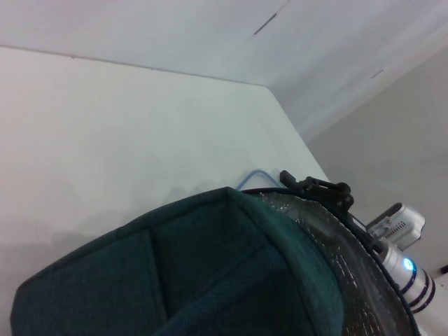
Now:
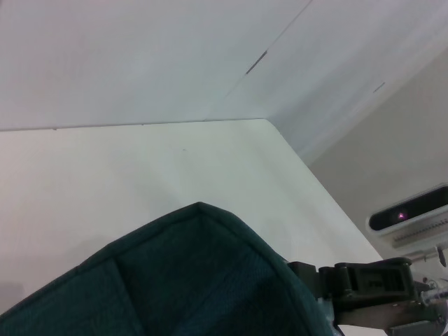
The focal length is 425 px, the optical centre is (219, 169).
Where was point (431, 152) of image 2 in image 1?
[420, 144]
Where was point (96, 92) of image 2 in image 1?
[115, 27]
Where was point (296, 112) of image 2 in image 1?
[296, 85]
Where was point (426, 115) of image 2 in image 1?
[420, 107]
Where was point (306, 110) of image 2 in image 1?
[306, 84]
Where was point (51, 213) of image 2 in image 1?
[65, 130]
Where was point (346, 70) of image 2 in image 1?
[348, 48]
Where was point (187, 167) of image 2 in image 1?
[189, 116]
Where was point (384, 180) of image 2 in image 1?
[372, 166]
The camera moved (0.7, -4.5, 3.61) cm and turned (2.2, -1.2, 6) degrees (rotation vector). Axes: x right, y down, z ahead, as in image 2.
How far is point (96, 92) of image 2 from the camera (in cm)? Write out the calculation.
In image 1: (115, 27)
Lens distortion: small
With the camera's turn undone = (115, 27) rotated by (-2.2, 1.2, -6) degrees = (112, 57)
Parallax in y = 57 - 92 = -35 px
Pixels from centre = 57 - 169 = -112 px
Depth = (focal length * move down - pixels from centre * move ahead) / parallax = (425 * (-4.5) - (-112) * 3.61) / (-35) = (-1912.5 - (-404.32)) / (-35) = -1508.18 / (-35) = 43.1 cm
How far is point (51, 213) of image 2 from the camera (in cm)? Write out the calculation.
In image 1: (65, 130)
Lens distortion: small
With the camera's turn undone = (65, 130) rotated by (-2.2, 1.2, -6) degrees = (73, 162)
Parallax in y = 162 - 213 = -51 px
Pixels from centre = 162 - 169 = -7 px
Depth = (focal length * move down - pixels from centre * move ahead) / parallax = (425 * (-4.5) - (-7) * 3.61) / (-51) = (-1912.5 - (-25.27)) / (-51) = -1887.23 / (-51) = 37.0 cm
